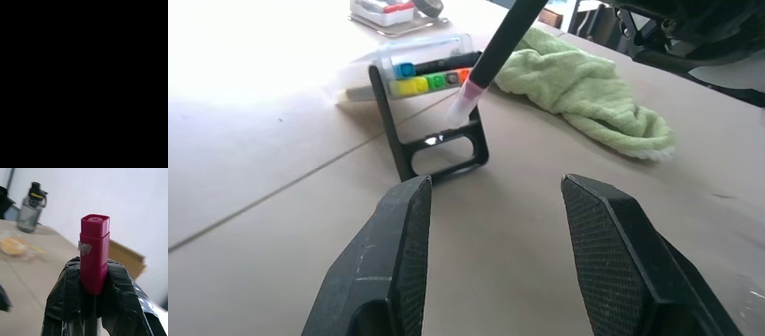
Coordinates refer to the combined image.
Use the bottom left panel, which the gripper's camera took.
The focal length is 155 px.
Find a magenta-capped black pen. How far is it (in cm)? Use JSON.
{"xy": [94, 254], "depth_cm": 6.0}
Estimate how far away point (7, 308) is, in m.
0.135
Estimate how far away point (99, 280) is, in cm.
6.5
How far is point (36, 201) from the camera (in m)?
0.610
